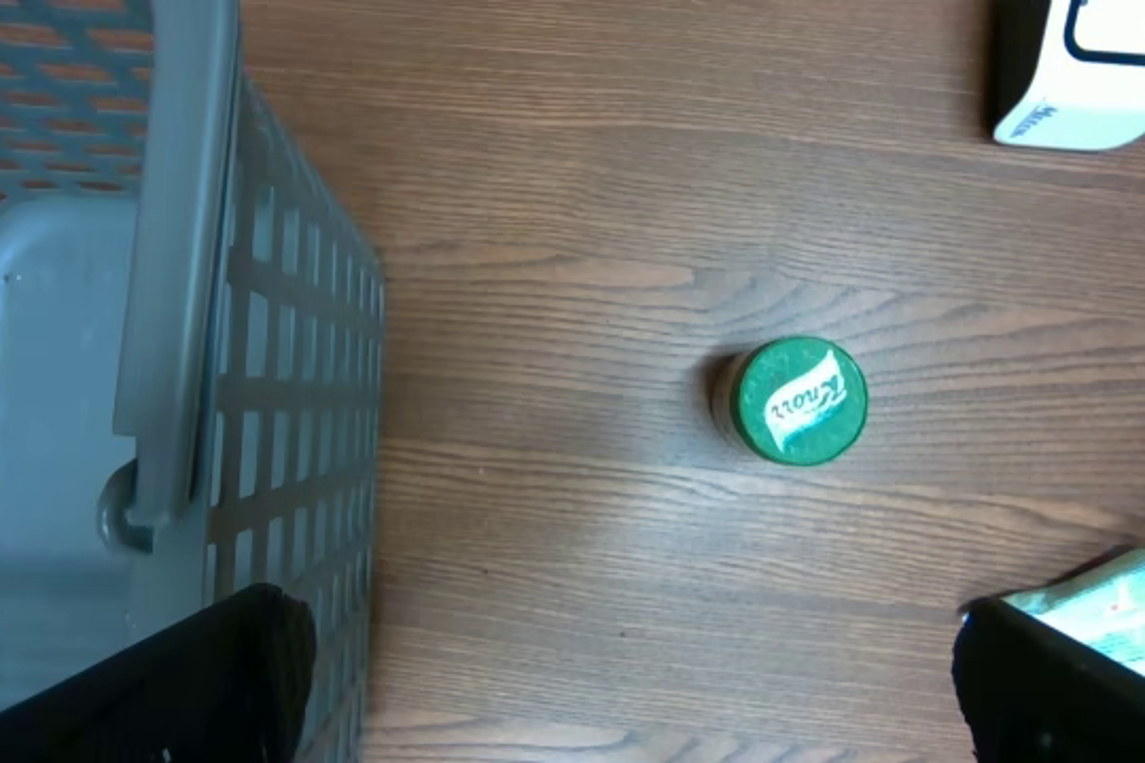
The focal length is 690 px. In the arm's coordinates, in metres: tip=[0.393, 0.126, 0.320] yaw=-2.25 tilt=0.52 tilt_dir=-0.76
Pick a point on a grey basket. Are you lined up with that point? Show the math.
Grey basket: at (164, 278)
Where the gripper would land: (599, 471)
Gap right in the image ≈ -0.098 m
Gap up in the image ≈ 0.059 m
Image right, in the arm's axes = (cos(yaw), sin(yaw)) = (cos(-2.25), sin(-2.25)) = (-0.628, -0.778)
Image up, in the arm's axes = (-sin(yaw), cos(yaw)) = (0.778, -0.628)
Move = gap right × image right + gap up × image up = -0.098 × (-0.628, -0.778) + 0.059 × (0.778, -0.628) = (0.107, 0.039) m
New position = tip + move = (0.393, 0.126) + (0.107, 0.039) = (0.500, 0.165) m
Length of the move = √(0.107² + 0.039²) = 0.114 m
Lined up (within 0.02 m)? 0.114 ≥ 0.02, so no
